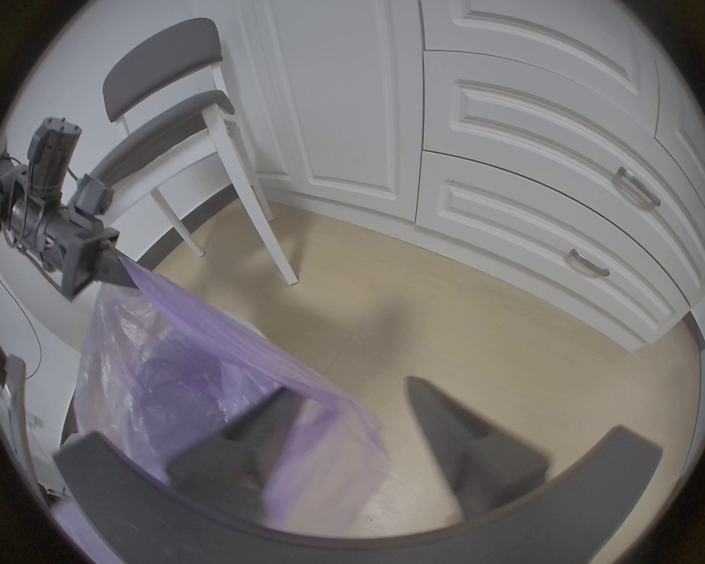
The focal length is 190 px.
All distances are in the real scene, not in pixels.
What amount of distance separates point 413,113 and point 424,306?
0.390 m

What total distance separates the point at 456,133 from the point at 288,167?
52.4 cm

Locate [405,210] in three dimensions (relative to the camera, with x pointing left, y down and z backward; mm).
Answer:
(-131, -176, -444)

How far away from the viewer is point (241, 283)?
0.525 m

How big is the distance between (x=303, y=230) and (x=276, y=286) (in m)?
0.243

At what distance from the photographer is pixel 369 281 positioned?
18.43 inches

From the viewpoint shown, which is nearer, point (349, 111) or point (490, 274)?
point (349, 111)

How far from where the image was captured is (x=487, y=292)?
40.2cm

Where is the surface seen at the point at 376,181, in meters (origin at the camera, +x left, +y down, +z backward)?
(-0.058, -0.247, -0.430)

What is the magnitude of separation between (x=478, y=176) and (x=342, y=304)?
0.386 meters

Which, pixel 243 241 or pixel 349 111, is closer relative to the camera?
pixel 349 111

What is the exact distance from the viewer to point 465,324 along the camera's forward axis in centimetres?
36.8

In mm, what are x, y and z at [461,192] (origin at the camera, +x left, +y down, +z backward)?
(-218, -179, -328)

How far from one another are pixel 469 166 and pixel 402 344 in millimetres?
361

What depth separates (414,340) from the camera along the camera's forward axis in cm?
36.6

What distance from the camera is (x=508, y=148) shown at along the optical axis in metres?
0.213

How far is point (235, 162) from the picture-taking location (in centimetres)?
24.8

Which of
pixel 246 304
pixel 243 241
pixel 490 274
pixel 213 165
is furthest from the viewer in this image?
pixel 213 165

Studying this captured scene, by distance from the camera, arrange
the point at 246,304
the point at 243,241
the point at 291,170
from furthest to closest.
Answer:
the point at 243,241
the point at 291,170
the point at 246,304

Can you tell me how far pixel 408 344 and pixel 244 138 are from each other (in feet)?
2.876

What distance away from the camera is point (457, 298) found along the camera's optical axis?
407mm

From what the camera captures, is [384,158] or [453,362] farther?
[384,158]

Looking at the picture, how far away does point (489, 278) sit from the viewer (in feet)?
1.389
